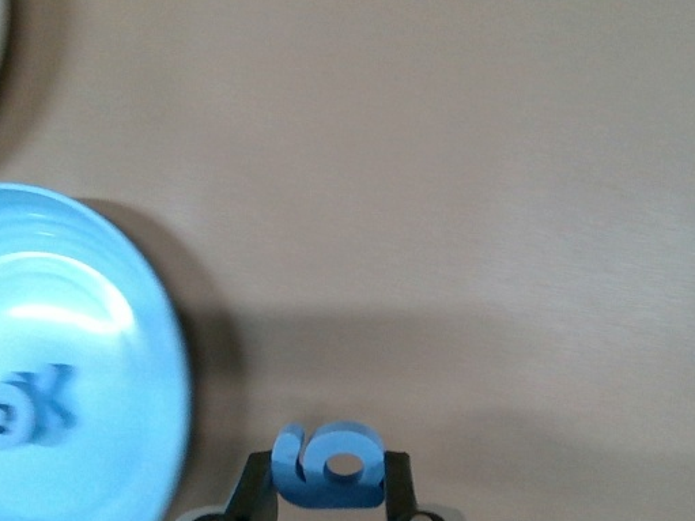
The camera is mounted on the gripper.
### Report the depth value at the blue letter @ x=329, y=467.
15.5 cm

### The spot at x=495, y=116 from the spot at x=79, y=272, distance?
20.7 cm

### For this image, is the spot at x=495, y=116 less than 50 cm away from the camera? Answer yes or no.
yes

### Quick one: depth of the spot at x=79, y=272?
25.7 cm

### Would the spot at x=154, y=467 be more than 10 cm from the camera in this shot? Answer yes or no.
yes

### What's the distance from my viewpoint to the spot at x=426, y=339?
22.3 cm

